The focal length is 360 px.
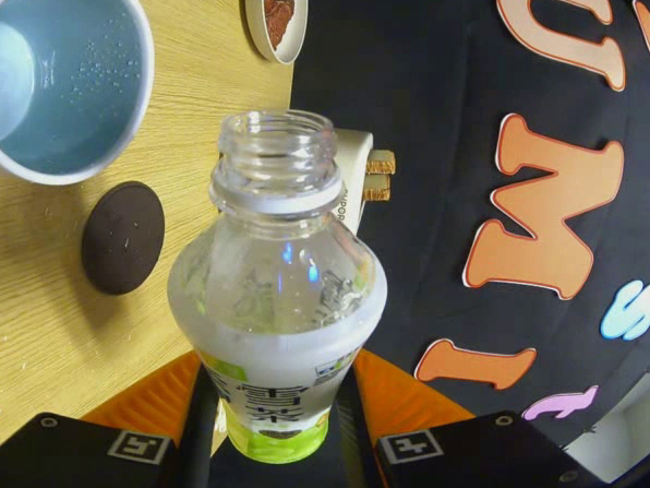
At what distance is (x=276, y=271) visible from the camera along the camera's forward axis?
8.6cm

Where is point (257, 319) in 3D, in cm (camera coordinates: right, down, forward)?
(-1.6, 2.1, 8.5)

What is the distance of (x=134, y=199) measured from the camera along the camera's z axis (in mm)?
276

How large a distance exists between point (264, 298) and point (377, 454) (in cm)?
5.6

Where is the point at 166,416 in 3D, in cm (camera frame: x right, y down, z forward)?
(-4.6, 6.3, 9.1)

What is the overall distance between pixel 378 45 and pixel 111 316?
63.6 centimetres

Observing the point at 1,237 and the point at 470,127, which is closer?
the point at 1,237

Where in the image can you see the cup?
(36, 76)

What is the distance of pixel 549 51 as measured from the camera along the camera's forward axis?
1.621 ft

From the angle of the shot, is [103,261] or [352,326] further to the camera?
[103,261]

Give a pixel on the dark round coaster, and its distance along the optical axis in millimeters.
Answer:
(123, 237), 273 millimeters

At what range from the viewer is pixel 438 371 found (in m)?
0.78

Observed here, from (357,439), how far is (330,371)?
2.6 centimetres

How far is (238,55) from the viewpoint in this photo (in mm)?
381

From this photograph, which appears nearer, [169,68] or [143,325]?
[169,68]

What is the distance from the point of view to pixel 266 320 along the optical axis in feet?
0.28

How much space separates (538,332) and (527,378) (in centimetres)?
17.3

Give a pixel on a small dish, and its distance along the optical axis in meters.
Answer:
(276,2), 0.392 meters

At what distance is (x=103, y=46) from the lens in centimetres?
8.5

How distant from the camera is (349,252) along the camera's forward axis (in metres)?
0.10
